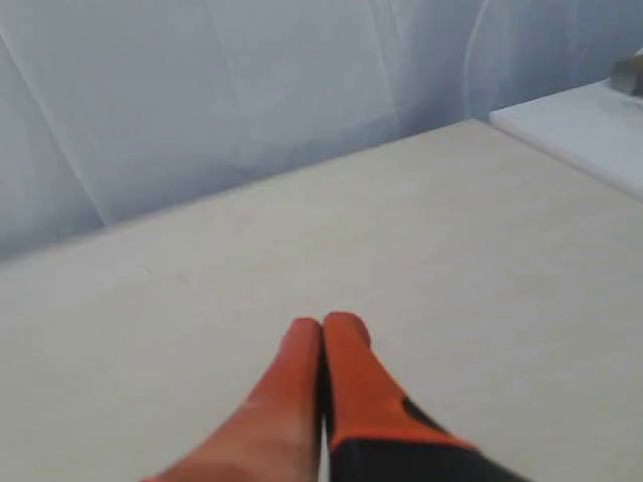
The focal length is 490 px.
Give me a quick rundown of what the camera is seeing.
The gripper's orange-red fingers with some black parts stick up from the bottom of the frame over a mostly bare, pale beige surface. Behind it is a light bluish-grey backdrop that looks like sheeting. At the right edge there's part of a flat white object with something greyish-brown at the top.
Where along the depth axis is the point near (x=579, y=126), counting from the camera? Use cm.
58.5 cm.
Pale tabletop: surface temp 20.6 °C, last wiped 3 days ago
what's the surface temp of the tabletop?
The tabletop's surface temp is 20.6 °C.
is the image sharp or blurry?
Blurry and soft
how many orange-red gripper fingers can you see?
There are two orange-red gripper fingers in view.
